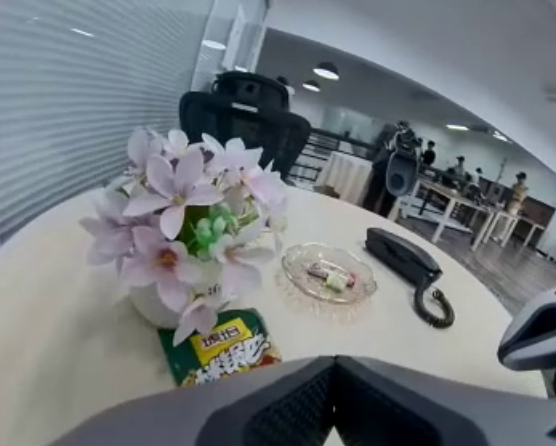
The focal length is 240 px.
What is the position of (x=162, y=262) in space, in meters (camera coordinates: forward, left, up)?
(0.189, 0.092, -0.030)

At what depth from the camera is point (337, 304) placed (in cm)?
33.6

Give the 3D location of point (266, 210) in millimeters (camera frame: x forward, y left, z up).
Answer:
(243, 11, 12)

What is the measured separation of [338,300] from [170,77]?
3.574 ft

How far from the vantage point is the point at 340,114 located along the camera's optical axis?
12.950 feet

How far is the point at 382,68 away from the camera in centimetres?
302.1

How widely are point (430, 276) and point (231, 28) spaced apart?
1979 mm

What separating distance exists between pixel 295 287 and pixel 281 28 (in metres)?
3.73

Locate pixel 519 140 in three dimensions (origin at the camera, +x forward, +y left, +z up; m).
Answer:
(2.967, -4.290, 1.648)

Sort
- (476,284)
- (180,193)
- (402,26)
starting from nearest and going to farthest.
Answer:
(180,193)
(476,284)
(402,26)

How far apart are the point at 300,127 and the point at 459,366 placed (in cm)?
91.8

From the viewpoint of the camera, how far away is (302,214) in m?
0.66

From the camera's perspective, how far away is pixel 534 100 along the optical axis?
256.0 centimetres

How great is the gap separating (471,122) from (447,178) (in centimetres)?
148.2

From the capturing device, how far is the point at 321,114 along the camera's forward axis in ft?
13.23

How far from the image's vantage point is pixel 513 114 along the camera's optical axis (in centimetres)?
281.3

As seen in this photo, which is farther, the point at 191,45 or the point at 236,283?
the point at 191,45

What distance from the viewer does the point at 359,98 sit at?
380.8cm

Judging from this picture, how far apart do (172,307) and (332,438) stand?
174mm

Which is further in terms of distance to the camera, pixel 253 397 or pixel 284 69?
pixel 284 69

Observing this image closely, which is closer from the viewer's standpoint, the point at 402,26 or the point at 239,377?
the point at 239,377

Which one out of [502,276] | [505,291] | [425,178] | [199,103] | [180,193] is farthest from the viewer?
[425,178]

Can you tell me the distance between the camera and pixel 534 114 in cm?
268.2
